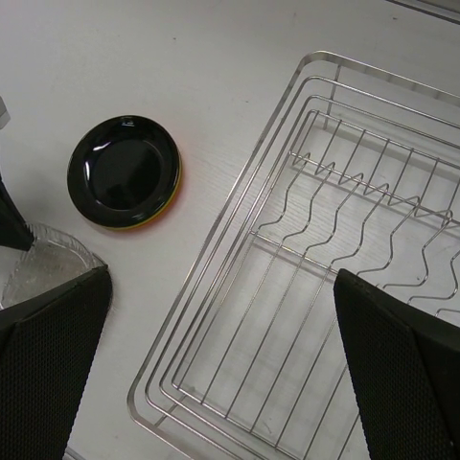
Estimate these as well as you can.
width of the black plate near x=125, y=168?
=> 5.8 inches
Guess how far the black plate near x=125, y=168 is from the lens.
=> 19.3 inches
distance camera the rack near x=358, y=181
=> 17.8 inches
